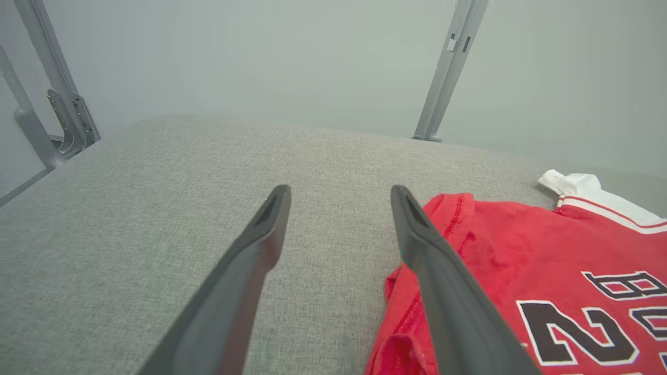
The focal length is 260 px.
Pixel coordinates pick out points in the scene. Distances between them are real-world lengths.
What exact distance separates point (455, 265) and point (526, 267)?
0.196 metres

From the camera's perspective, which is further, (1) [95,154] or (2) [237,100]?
(2) [237,100]

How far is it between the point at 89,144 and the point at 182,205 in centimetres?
83.5

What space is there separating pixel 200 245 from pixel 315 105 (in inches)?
21.65

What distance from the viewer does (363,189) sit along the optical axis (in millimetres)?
282

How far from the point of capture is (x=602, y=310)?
0.619 ft

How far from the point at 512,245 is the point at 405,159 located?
6.54 inches

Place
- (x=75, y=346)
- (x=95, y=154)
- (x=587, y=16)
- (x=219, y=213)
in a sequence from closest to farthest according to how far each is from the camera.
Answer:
(x=75, y=346)
(x=219, y=213)
(x=95, y=154)
(x=587, y=16)

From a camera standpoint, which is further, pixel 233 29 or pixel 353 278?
pixel 233 29

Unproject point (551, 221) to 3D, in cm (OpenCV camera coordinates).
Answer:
(21.9, 4.3, 25.0)

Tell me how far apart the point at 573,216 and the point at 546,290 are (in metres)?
0.124

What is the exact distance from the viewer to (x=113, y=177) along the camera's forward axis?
10.50 inches

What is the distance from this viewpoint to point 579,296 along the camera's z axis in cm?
19.7

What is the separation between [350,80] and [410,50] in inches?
6.18

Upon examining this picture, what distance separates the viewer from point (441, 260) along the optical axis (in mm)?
73

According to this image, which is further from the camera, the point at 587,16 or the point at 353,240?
the point at 587,16

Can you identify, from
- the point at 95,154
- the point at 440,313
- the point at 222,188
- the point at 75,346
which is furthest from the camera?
the point at 95,154

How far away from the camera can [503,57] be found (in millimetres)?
610

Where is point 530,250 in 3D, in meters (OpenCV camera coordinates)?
(0.175, 0.064, 0.222)

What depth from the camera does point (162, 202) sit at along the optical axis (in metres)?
0.239

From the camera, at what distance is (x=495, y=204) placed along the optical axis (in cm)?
25.2

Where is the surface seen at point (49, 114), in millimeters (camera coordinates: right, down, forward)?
(-864, -195, 725)

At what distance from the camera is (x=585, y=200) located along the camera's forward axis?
273 mm
